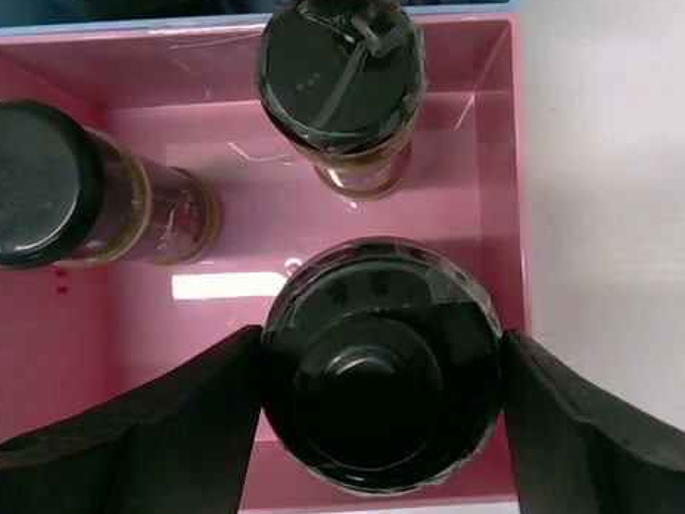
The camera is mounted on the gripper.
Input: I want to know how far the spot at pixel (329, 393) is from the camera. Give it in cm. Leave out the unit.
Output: 11.6
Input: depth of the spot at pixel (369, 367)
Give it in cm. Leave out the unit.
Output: 11.3
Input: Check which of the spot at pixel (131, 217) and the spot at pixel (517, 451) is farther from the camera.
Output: spot at pixel (131, 217)
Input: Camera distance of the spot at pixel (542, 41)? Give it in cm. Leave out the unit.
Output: 24.2
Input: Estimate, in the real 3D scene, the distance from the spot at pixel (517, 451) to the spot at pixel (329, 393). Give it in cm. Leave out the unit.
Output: 4.4
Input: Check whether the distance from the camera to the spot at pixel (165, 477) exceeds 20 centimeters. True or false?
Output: false
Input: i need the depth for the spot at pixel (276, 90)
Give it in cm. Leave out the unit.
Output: 13.8
